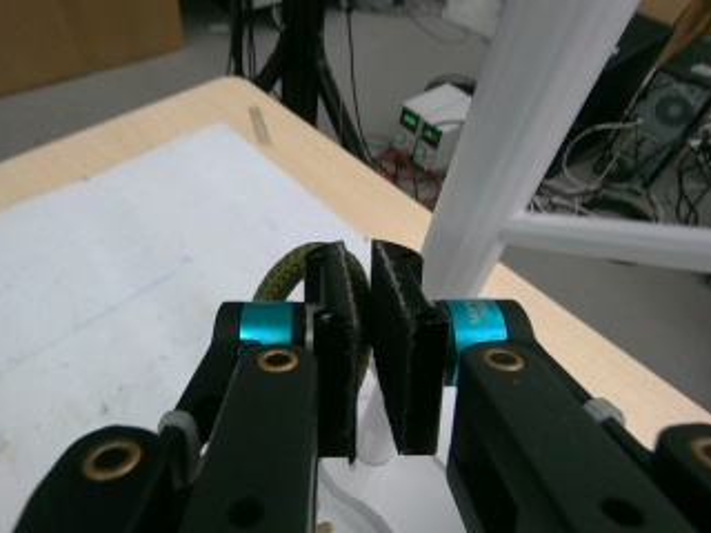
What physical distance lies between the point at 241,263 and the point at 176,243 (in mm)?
52

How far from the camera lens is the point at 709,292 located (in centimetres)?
130.8

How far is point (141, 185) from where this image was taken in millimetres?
378

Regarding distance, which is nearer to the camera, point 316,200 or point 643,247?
point 643,247

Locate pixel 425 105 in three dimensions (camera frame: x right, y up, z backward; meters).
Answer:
(0.197, 0.464, -1.412)

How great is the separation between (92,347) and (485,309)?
27.2 cm

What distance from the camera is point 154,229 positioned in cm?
35.0

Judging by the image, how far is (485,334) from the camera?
0.282 feet

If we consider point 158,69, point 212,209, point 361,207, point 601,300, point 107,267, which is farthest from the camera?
point 158,69

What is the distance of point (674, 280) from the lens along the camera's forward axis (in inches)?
51.80

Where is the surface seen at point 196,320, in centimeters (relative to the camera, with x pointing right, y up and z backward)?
(-10.4, -3.5, -30.6)

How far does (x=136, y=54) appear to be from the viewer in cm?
165.8

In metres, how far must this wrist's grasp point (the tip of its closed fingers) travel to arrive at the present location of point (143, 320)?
0.233

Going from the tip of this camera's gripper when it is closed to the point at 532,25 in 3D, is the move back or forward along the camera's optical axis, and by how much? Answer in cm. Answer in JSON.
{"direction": "back", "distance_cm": 2.8}

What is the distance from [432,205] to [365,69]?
2.405 ft

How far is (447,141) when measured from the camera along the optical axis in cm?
138.3

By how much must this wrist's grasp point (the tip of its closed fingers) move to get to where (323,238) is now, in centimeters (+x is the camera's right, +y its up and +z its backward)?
(-2.3, 2.7, -25.2)

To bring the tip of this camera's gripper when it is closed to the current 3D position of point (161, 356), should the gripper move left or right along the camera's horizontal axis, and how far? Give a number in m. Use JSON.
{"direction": "left", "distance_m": 0.117}

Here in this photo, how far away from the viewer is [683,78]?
1295 millimetres

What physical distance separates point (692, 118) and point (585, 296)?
0.549 metres

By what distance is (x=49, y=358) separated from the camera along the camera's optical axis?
0.275 m

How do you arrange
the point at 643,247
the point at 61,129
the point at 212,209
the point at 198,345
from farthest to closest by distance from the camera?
the point at 61,129 → the point at 212,209 → the point at 198,345 → the point at 643,247

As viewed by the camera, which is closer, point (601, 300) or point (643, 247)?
point (643, 247)

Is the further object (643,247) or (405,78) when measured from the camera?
(405,78)

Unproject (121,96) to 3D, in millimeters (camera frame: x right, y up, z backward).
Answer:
(-795, 578, -1562)

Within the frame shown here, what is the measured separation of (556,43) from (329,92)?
1264mm

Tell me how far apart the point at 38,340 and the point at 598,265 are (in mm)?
1331
